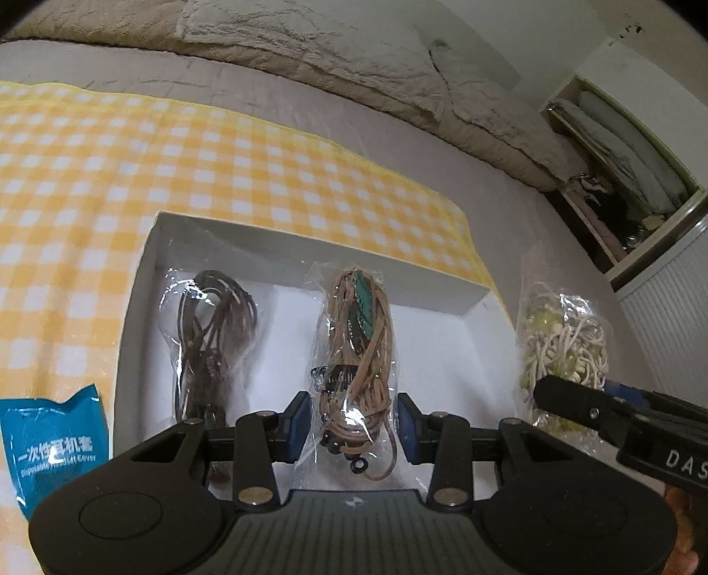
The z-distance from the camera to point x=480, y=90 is 78 cm.
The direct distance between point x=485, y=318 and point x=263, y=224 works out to 24 cm.
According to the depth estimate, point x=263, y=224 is 27 cm from the camera.
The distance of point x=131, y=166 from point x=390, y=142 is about 48 cm.
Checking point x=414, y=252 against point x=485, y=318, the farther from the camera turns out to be point x=414, y=252.
